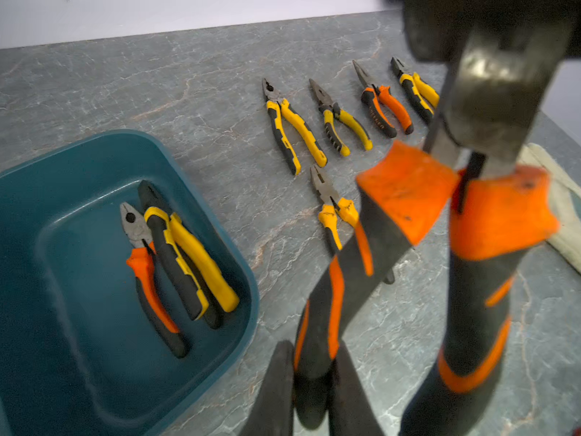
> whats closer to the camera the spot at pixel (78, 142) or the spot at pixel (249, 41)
spot at pixel (78, 142)
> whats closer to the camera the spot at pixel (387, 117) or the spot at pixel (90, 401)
spot at pixel (90, 401)
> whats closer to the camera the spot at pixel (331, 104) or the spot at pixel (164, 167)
spot at pixel (164, 167)
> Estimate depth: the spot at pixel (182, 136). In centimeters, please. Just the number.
34.6
